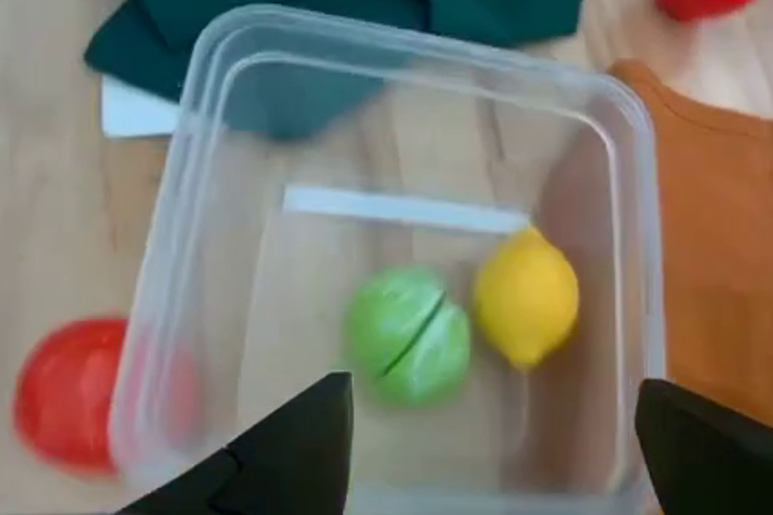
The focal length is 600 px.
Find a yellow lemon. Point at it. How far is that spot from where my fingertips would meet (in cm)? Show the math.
Where the fingertips would meet: at (494, 404), depth ≈ 10.9 cm
Yellow lemon: at (527, 298), depth ≈ 22.8 cm
Forward = object depth − fingertip depth = 22.8 − 10.9 = 11.9 cm
Right of the fingertips ≈ 2.4 cm
Down from the fingertips ≈ -2.1 cm
Straight-line distance = √(forward² + right² + down²) = √(11.9² + 2.4² + (-2.1)²) = 12.3 cm
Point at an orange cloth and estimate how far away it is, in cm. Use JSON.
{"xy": [750, 388], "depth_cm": 26.5}
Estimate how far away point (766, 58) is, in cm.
35.2
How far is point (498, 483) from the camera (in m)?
0.246
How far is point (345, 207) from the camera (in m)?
0.267
